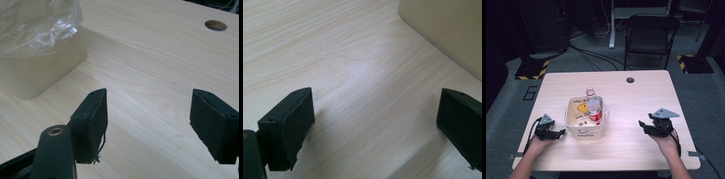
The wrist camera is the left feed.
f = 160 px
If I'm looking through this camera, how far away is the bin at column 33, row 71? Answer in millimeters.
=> Roughly 228 mm from the viewpoint.
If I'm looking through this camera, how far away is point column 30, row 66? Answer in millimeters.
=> Roughly 221 mm from the viewpoint.
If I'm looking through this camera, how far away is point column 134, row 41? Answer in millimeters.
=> Roughly 328 mm from the viewpoint.
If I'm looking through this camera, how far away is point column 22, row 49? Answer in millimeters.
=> Roughly 197 mm from the viewpoint.
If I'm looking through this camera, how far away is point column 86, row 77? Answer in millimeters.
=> Roughly 274 mm from the viewpoint.
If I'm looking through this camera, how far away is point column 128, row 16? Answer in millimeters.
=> Roughly 397 mm from the viewpoint.
